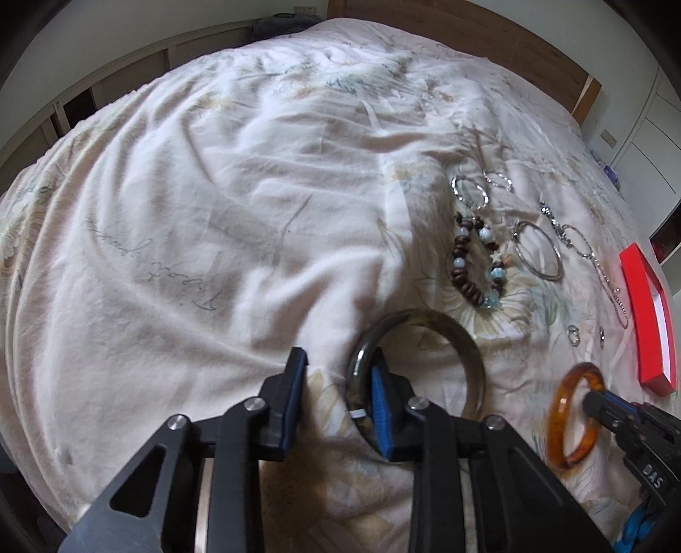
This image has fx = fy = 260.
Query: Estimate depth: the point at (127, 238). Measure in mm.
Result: about 128 millimetres
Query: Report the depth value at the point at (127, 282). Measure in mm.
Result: about 117 millimetres
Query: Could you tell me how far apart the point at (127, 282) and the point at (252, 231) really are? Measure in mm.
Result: about 84 millimetres
